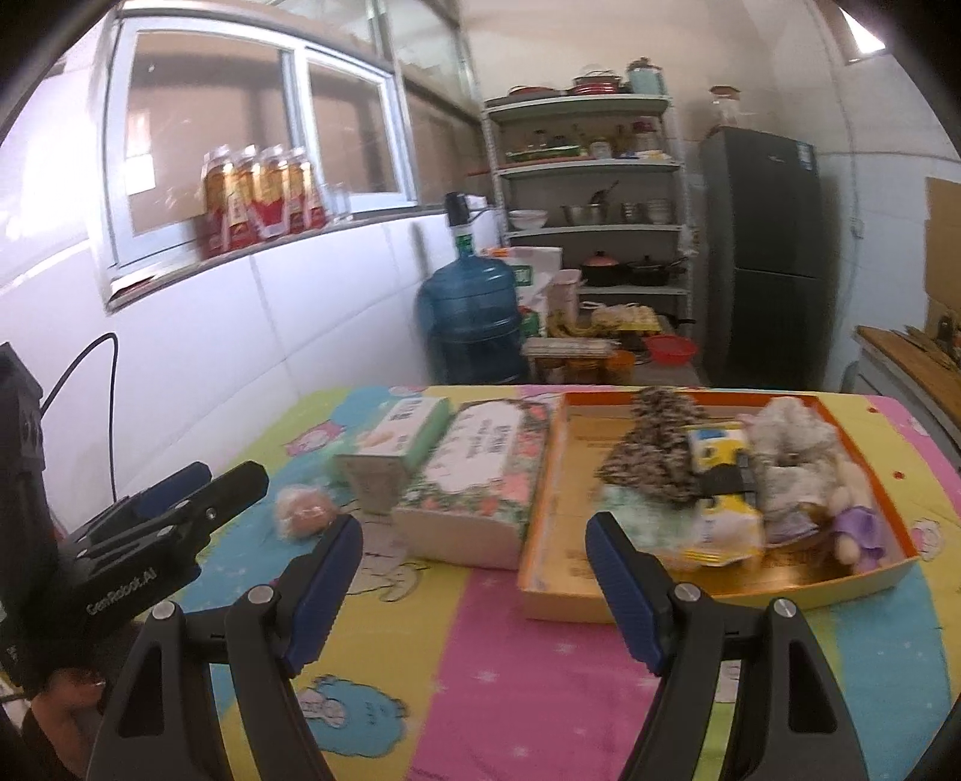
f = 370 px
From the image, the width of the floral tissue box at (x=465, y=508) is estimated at 0.08m.
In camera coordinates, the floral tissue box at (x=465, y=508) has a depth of 0.21m.
